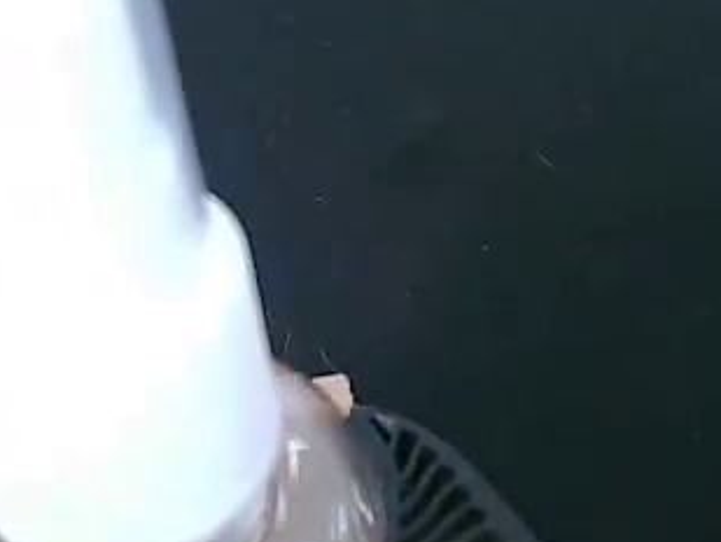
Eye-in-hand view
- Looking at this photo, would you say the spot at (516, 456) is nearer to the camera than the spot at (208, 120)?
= yes
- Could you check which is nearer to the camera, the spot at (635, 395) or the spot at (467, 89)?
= spot at (635, 395)
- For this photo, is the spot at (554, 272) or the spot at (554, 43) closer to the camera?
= spot at (554, 272)
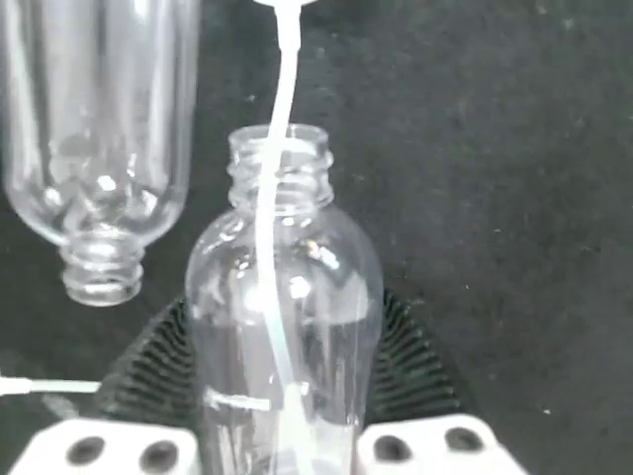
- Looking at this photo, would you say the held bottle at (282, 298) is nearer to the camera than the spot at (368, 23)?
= yes
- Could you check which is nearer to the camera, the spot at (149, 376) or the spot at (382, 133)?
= spot at (149, 376)
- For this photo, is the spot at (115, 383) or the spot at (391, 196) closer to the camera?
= spot at (115, 383)
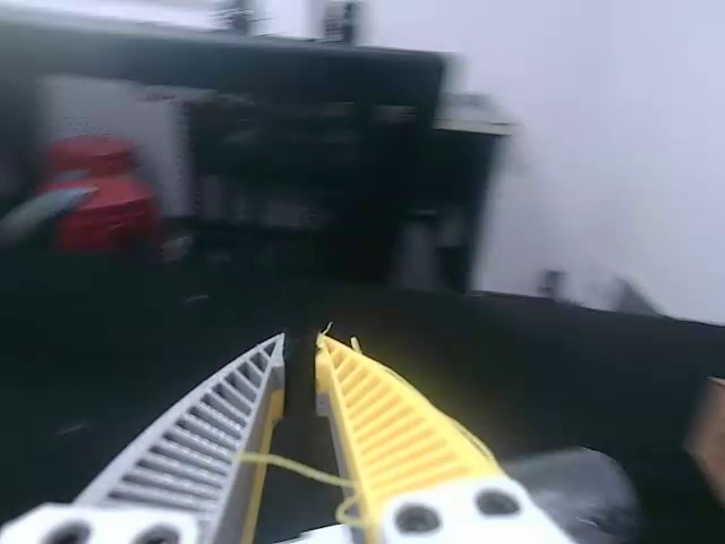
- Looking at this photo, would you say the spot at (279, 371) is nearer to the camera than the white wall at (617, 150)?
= yes
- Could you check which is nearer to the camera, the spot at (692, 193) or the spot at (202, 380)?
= spot at (202, 380)
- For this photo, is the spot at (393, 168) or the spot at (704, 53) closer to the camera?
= spot at (393, 168)
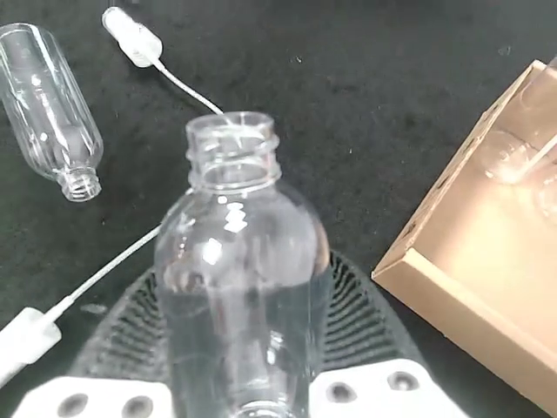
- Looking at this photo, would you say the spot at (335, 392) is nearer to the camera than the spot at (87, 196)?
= yes
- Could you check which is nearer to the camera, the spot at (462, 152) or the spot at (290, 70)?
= spot at (462, 152)
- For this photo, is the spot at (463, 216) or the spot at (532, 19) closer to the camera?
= spot at (463, 216)
